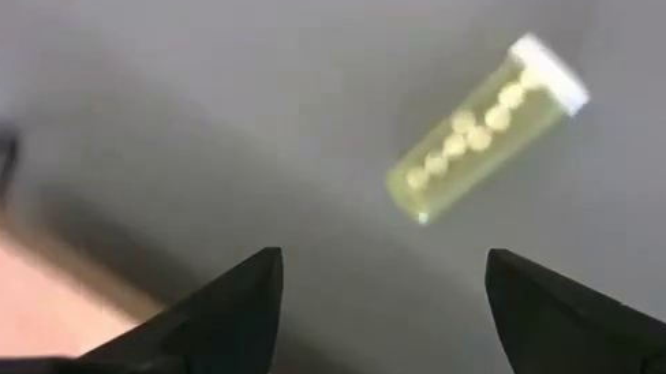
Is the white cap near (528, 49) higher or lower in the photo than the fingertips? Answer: The white cap near (528, 49) is higher in the photo.
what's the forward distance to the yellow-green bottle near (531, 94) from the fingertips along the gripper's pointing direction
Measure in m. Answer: It's 0.051 metres.
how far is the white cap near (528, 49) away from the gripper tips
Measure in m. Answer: About 0.086 metres from the white cap near (528, 49).
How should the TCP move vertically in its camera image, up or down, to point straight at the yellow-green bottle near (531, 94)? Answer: The gripper should go up.
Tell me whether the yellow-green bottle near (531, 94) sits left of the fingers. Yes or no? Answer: No
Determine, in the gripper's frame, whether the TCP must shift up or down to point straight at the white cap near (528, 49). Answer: The gripper should go up.
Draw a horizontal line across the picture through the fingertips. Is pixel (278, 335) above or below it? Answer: In the picture, pixel (278, 335) is below the fingertips.
